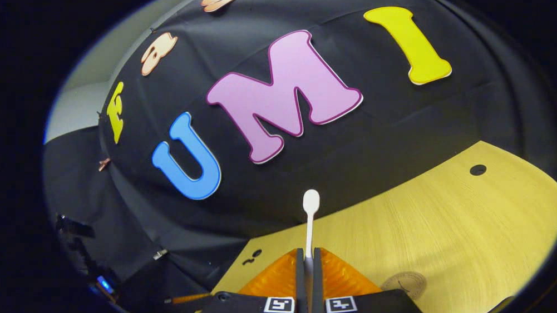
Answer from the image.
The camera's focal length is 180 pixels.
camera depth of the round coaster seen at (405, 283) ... 16.7cm
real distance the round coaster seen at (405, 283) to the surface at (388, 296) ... 26.5cm
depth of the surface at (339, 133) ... 44.0cm
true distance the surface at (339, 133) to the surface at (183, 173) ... 54.6cm
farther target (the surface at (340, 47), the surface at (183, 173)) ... the surface at (183, 173)
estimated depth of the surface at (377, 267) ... 24.9cm
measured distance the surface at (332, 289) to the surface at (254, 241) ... 76.3cm
